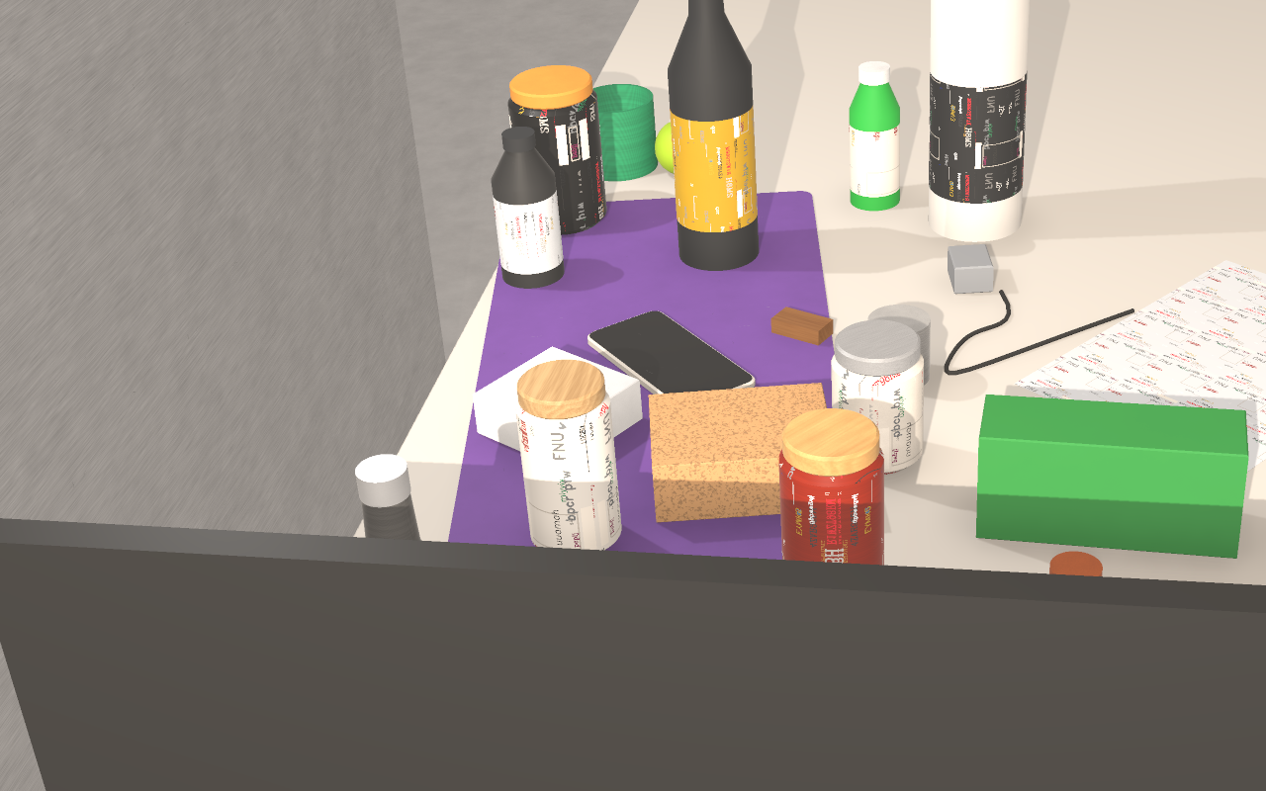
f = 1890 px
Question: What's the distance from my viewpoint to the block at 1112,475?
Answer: 1.32m

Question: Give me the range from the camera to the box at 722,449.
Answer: 1.41m

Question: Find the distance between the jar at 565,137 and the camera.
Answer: 1.80m

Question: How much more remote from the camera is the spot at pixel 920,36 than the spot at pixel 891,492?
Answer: 0.82m

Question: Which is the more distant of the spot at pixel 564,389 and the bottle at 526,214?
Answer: the bottle at 526,214

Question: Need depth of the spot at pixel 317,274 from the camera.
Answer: 2.29m

